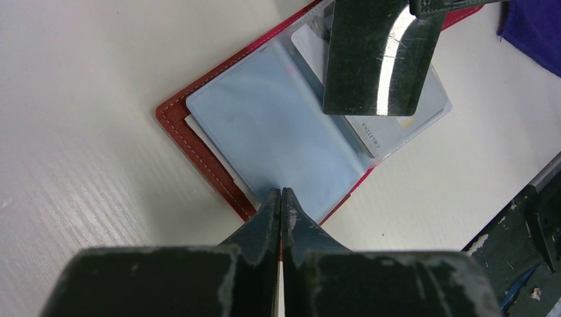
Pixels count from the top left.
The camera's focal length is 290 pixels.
Who's farther from the camera here, the surface at 30,136 or the surface at 73,286?
the surface at 30,136
How far off is the surface at 400,81 from whoever took this picture, in inches? Roughly is fine.
about 6in
distance camera the surface at 55,137
Use inches. Roughly is fine.
about 5in
Camera distance of the surface at 112,86, in inches? Roughly is fine.
about 5in
What's the length of the vector from the surface at 30,136 to the surface at 400,81, in inches? Roughly is fine.
about 7in
